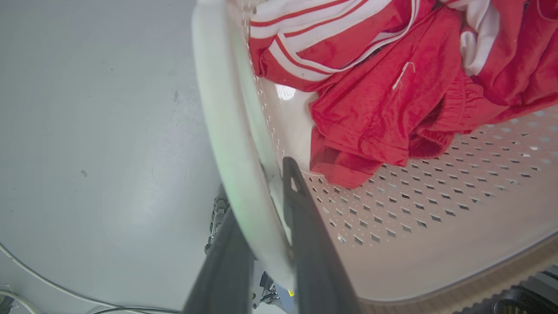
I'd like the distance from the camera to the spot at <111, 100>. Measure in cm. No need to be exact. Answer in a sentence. Seen from the camera, the spot at <111, 100> lies at a depth of 41 centimeters.
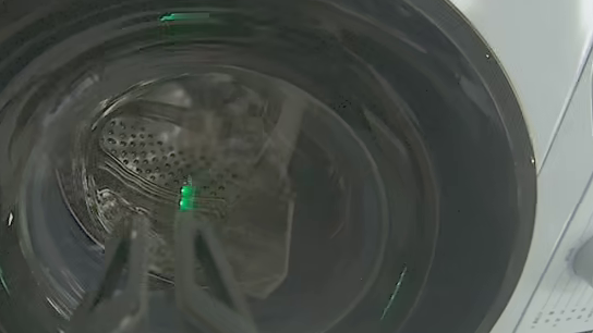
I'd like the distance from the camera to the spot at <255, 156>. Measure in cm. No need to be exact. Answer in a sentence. Seen from the camera, the spot at <255, 156> lies at a depth of 46 centimeters.
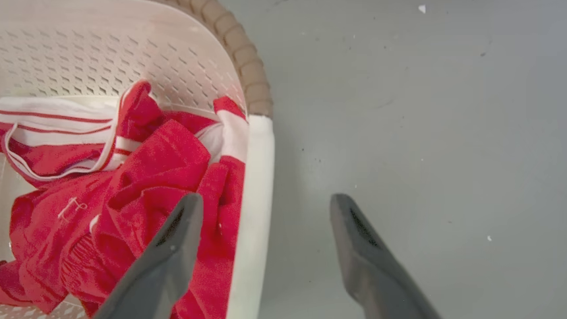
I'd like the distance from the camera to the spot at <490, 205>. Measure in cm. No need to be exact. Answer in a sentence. Seen from the camera, the spot at <490, 205> lies at a depth of 27 centimeters.
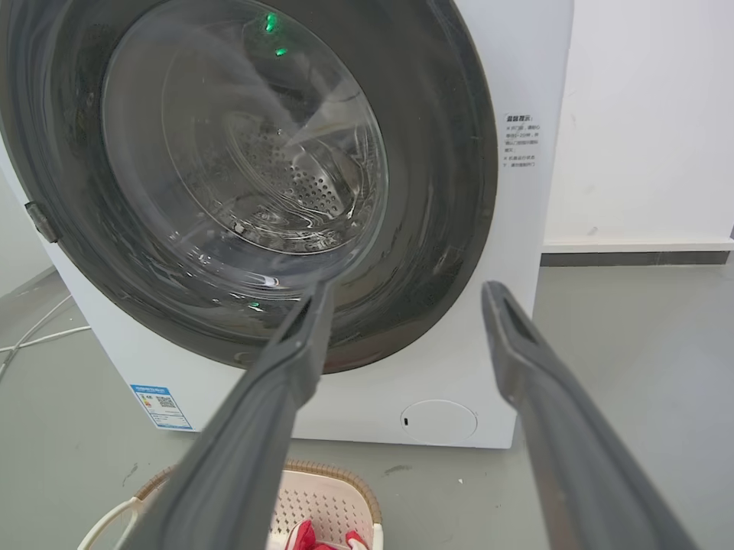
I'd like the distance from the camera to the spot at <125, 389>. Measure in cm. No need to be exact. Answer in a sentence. Seen from the camera, the spot at <125, 389> lies at a depth of 87 centimeters.
